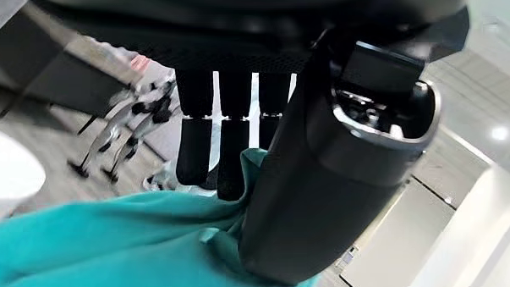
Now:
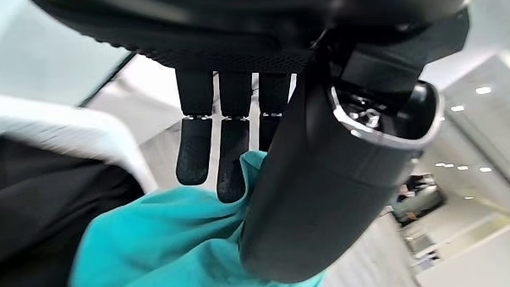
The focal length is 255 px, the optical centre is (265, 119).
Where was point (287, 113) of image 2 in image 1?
on the gripper
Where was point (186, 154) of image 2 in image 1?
moved
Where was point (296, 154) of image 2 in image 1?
on the gripper
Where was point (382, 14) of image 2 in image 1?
on the gripper
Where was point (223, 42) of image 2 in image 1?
on the gripper
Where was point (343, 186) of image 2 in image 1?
on the gripper
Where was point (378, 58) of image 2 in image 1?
on the gripper
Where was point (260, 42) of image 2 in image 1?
on the gripper
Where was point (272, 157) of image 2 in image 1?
on the gripper
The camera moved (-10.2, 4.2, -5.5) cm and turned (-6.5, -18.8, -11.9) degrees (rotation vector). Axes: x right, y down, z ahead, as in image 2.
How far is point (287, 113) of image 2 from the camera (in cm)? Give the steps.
In image 1: it moves with the camera, so can't triangulate
Depth by eye ≈ 7.7 cm
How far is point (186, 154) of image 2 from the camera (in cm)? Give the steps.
In image 1: it moved, so can't triangulate
Depth by eye ≈ 14.0 cm
